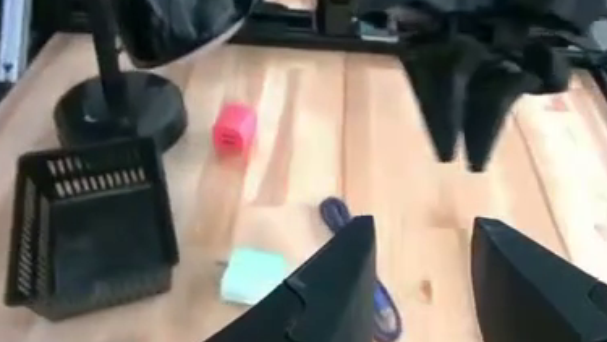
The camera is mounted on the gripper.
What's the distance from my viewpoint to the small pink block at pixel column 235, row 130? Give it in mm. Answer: 539 mm
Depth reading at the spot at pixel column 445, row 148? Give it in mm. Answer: 325 mm
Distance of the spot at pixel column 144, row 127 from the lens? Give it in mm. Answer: 545 mm
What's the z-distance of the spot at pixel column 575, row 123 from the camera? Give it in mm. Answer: 601 mm
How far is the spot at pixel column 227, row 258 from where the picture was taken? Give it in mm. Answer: 468 mm
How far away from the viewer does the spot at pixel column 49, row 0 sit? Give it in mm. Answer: 685 mm
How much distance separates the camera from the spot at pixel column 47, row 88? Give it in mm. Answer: 630 mm
